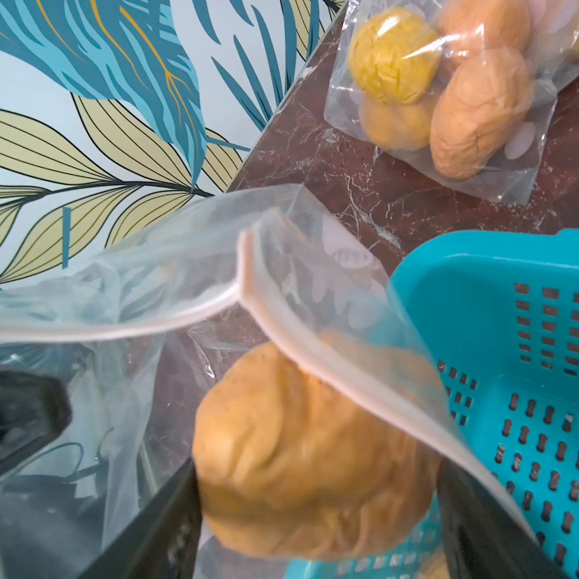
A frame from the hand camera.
The yellow potato @ column 392, row 61 is on the left or the right of the end effector?
1) right
2) left
=> 1)
how far is the yellow potato @ column 392, row 61 in front of gripper along the direction its pointing
1) 66 mm
2) 116 mm
3) 359 mm
4) 204 mm
=> 4)
